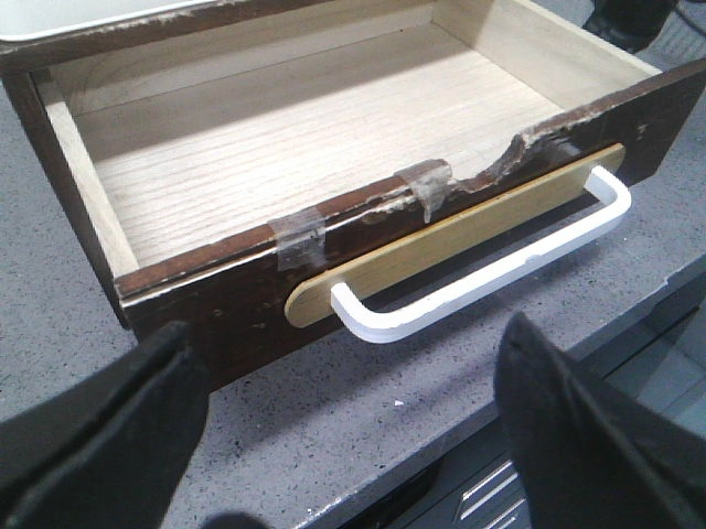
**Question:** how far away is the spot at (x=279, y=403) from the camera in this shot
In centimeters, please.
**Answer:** Approximately 34.8 cm.

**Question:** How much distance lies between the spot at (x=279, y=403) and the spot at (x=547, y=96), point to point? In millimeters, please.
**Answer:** Approximately 278 mm.

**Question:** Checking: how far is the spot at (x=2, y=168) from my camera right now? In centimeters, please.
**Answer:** Approximately 52.9 cm.

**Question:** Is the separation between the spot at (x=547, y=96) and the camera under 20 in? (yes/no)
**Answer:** Yes.

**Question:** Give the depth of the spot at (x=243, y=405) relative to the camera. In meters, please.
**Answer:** Approximately 0.348 m.

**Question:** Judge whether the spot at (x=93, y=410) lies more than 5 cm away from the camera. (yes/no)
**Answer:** Yes.

